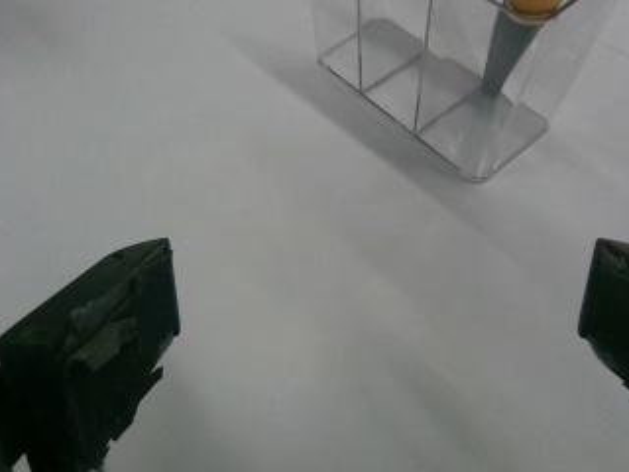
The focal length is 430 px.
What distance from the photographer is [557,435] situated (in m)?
0.147

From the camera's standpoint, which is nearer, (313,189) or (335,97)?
(313,189)

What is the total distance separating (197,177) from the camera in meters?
0.222

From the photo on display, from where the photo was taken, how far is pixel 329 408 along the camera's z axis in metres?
0.161

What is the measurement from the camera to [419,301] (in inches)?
6.96

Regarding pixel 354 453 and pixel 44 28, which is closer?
pixel 354 453

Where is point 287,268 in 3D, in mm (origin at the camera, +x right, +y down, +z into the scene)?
(-11, 14, 192)

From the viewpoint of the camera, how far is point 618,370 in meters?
0.079

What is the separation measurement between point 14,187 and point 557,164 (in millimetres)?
278

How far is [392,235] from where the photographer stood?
0.635 ft

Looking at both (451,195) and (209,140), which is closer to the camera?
(451,195)

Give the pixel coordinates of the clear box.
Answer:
(443, 79)

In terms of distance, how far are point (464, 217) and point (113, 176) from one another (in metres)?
0.180

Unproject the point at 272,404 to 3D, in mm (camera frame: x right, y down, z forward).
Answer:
(-16, 64, 164)

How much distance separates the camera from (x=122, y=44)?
0.930ft

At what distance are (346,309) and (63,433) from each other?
0.126 meters

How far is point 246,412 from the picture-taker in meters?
0.164
